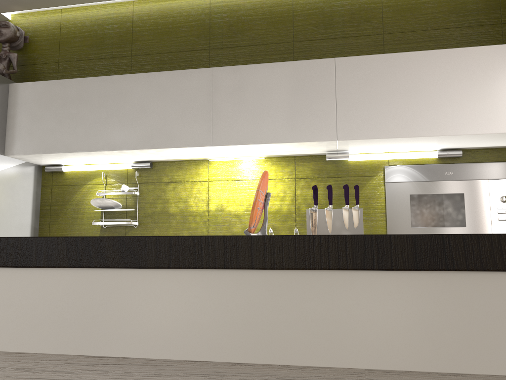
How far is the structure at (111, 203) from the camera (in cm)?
265.9
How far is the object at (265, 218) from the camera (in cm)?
120.1
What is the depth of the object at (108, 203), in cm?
263.3
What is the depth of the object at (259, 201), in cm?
120.7
